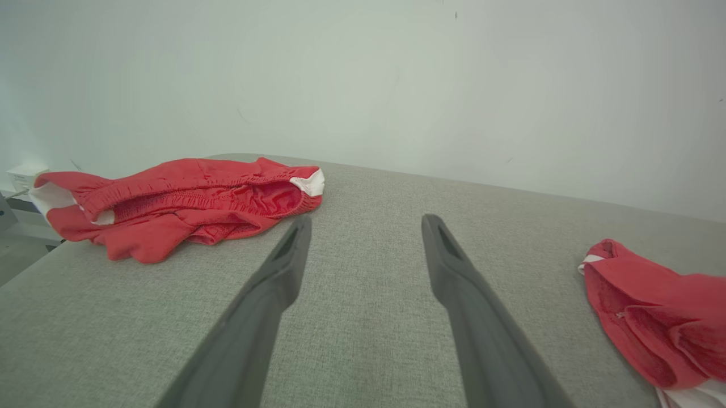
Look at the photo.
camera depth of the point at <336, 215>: 306 mm.
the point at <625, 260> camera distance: 242 mm.
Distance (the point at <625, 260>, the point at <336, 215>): 282 mm.
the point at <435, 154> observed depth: 585 mm.
